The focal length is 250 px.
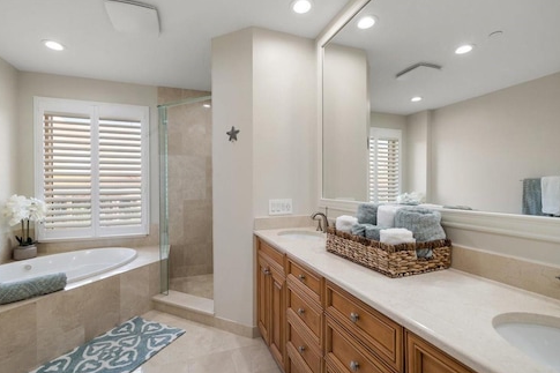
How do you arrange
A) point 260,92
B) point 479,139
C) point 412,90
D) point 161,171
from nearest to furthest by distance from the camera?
point 479,139 < point 412,90 < point 260,92 < point 161,171

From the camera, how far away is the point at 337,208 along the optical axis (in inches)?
77.4

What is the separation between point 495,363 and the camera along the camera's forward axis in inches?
21.5

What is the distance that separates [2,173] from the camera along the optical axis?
2.43 m

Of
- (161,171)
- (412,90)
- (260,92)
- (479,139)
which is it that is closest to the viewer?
(479,139)

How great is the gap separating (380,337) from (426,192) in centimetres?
80

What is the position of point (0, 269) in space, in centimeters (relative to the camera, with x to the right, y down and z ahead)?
(-263, 78, 226)

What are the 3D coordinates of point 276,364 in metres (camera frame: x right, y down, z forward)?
(-0.03, 1.26, 1.80)

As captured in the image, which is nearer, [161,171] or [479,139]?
[479,139]

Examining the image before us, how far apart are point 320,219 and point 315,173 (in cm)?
41

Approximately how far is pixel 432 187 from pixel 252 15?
5.67ft

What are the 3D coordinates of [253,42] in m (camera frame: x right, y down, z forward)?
(-0.22, -1.15, 2.02)

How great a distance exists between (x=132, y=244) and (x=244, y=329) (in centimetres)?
190

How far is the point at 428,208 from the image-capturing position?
4.08ft

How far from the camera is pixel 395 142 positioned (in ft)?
4.94

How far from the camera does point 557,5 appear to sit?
2.84 ft

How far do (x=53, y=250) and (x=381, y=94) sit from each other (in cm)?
365

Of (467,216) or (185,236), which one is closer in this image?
(467,216)

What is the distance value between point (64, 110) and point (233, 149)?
7.66ft

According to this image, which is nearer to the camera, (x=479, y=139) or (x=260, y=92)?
(x=479, y=139)

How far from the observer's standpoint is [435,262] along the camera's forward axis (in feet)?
3.74

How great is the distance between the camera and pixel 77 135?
9.46ft

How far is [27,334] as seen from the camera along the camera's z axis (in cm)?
165
